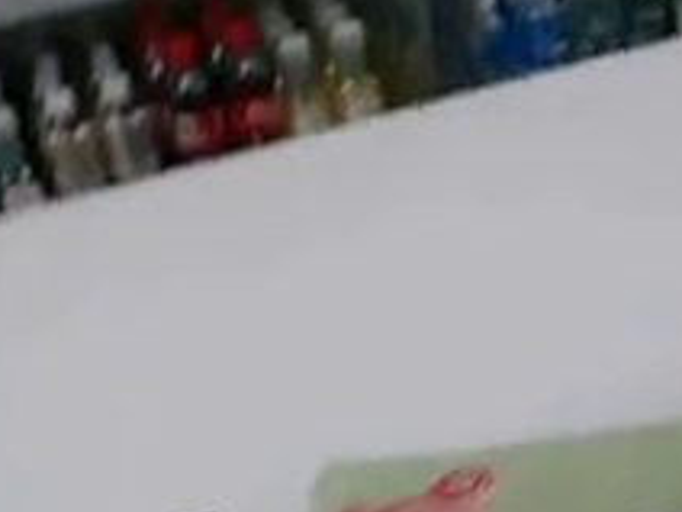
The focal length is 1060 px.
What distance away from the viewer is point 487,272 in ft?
1.498

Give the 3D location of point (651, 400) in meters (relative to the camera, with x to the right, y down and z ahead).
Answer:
(0.111, 0.052, 0.376)

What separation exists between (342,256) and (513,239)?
0.252 feet

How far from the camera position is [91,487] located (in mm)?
379

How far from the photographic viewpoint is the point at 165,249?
505 mm

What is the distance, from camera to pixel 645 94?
0.576 m

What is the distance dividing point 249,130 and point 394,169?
810 millimetres

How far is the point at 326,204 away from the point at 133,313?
0.366ft

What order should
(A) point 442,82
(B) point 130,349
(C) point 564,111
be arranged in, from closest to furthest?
(B) point 130,349 → (C) point 564,111 → (A) point 442,82

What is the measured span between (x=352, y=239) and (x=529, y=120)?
13.8 centimetres

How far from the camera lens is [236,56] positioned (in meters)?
1.287

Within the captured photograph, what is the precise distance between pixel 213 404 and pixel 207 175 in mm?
181

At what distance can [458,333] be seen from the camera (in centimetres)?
42.5

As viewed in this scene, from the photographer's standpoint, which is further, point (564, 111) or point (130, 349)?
point (564, 111)

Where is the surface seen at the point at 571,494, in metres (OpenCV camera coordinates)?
(0.075, 0.078, 0.344)

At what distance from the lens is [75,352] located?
0.446 meters

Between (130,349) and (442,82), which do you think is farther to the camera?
(442,82)

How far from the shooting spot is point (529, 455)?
36.2 cm

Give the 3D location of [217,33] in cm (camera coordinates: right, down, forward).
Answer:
(-14.9, -26.9, 130.2)

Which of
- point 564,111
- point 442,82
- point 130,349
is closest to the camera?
point 130,349

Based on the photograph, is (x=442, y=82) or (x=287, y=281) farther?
(x=442, y=82)

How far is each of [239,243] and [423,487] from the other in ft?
0.604

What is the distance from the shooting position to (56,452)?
39.6 centimetres
